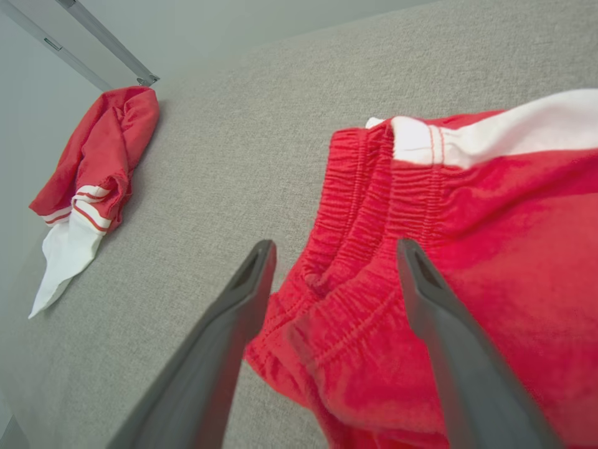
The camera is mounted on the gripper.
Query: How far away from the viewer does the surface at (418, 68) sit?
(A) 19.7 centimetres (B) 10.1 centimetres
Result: A
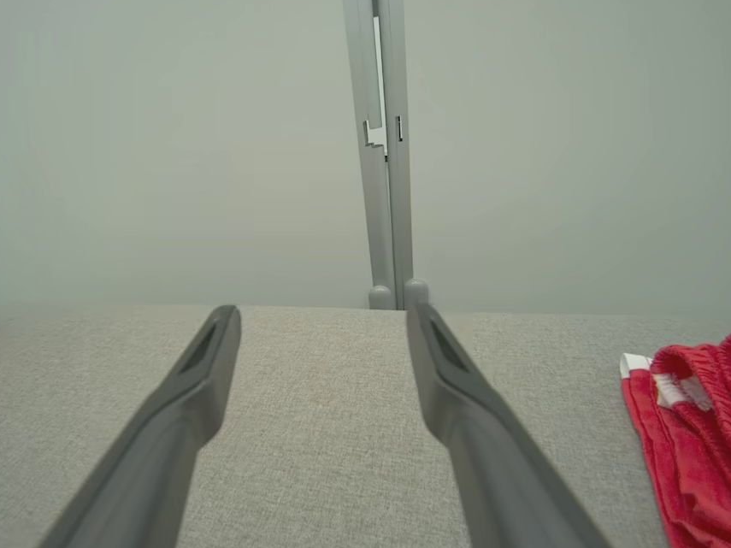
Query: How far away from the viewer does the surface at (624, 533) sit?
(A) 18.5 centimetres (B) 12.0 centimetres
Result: A
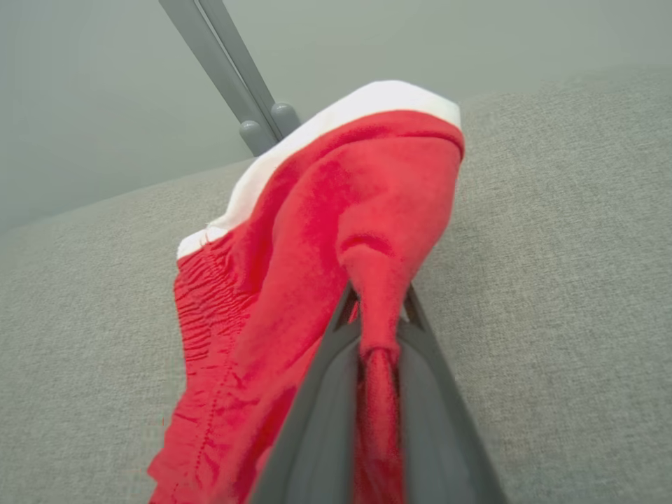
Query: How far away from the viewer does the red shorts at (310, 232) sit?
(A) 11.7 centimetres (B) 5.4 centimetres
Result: A
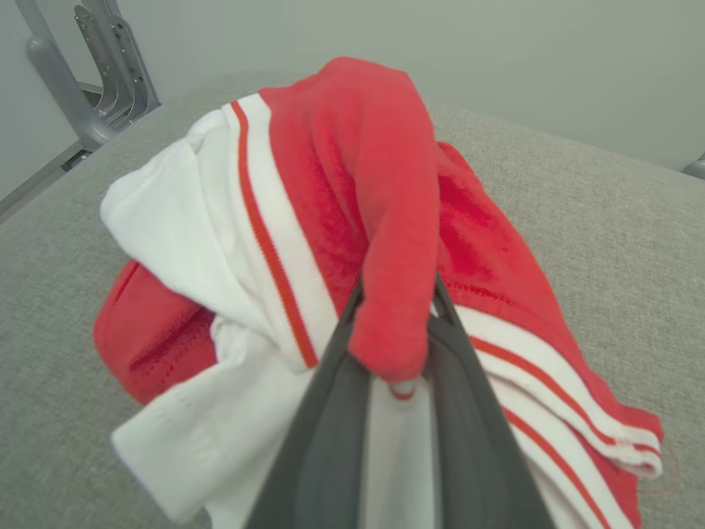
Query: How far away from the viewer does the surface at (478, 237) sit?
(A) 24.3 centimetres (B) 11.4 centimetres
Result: B
